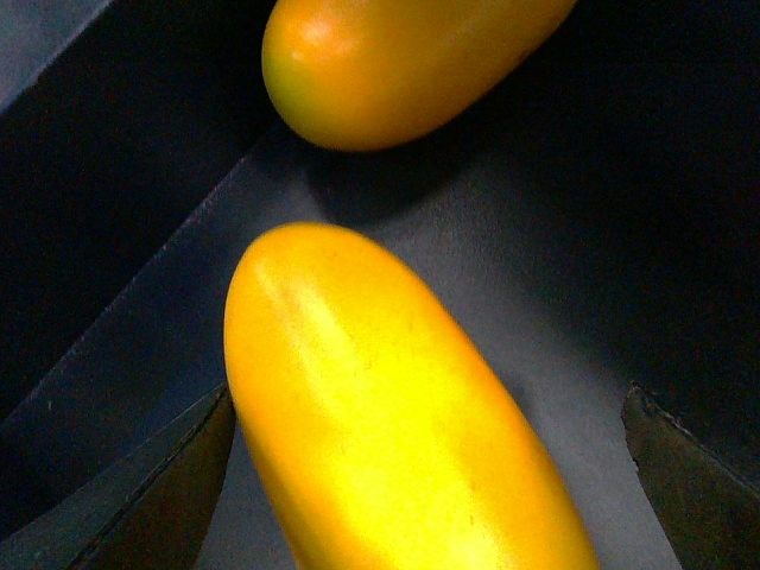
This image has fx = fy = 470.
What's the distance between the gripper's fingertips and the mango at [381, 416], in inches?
0.9 in.
